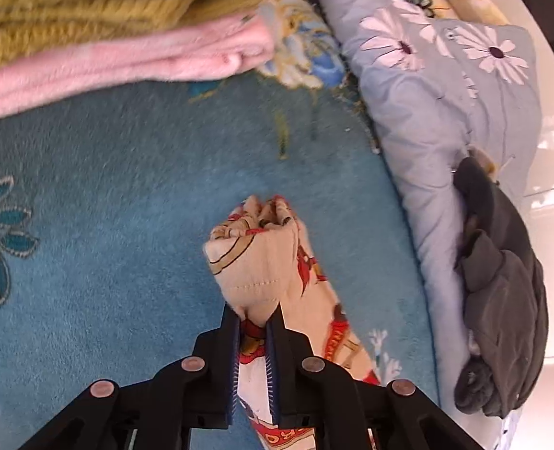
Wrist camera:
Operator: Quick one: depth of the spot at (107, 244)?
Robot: ~15.1 centimeters.
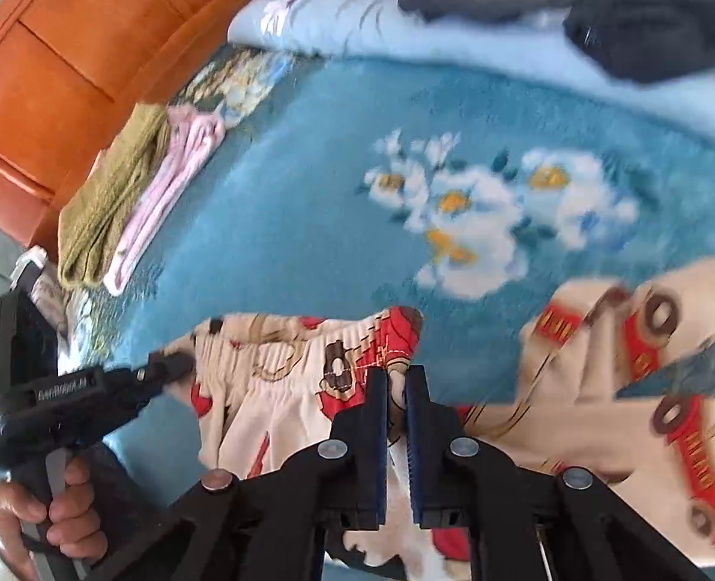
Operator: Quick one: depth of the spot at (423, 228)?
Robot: ~31.1 centimeters.
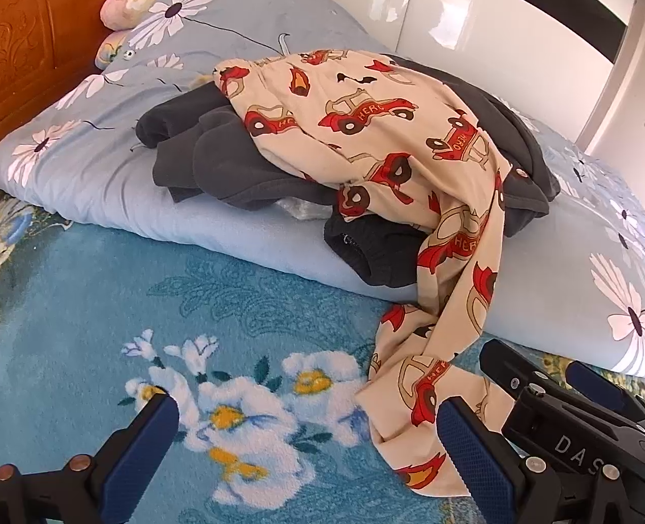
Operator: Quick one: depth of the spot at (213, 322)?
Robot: ~26.3 centimeters.
